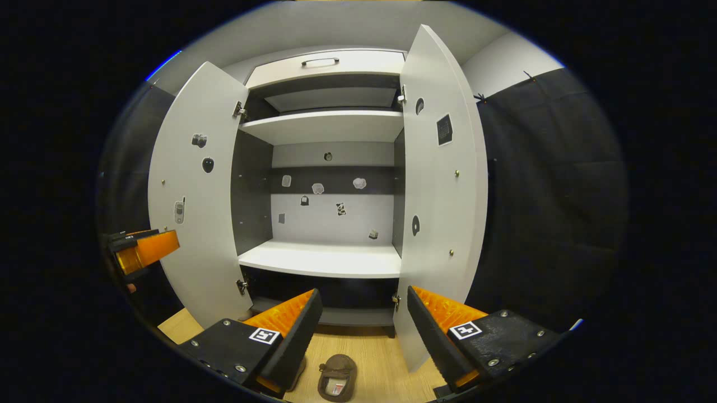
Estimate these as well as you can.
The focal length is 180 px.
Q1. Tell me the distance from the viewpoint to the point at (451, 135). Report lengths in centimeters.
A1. 18.0 cm.

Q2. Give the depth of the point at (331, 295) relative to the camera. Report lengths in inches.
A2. 23.0 in.

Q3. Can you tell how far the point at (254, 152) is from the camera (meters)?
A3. 0.530 m.

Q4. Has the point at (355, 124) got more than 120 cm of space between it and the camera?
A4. No.

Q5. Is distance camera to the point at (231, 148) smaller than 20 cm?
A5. No.

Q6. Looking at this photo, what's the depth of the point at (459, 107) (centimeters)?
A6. 14.9 cm.

